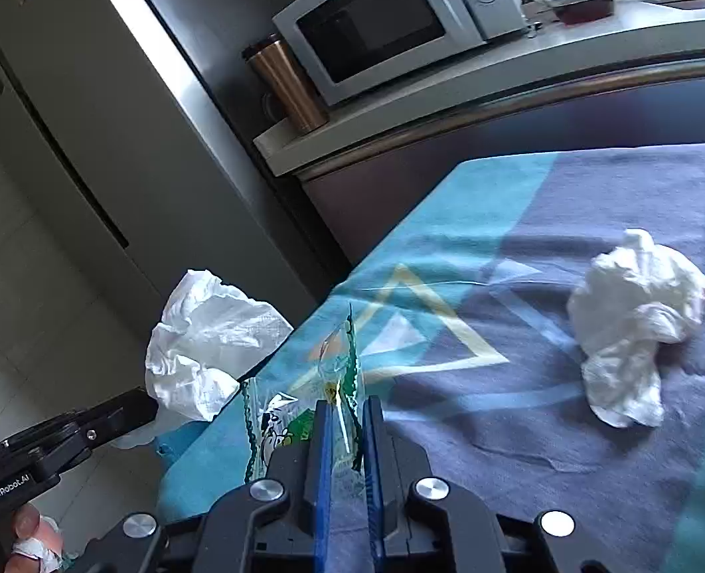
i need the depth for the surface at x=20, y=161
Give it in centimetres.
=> 92.4 cm
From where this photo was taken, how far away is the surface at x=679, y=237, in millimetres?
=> 196 mm
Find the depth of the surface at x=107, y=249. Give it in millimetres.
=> 1020 mm
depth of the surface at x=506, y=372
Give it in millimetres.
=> 200 mm
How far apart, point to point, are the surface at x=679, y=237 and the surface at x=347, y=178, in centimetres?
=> 56.3 cm
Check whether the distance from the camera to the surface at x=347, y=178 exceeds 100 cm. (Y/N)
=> N
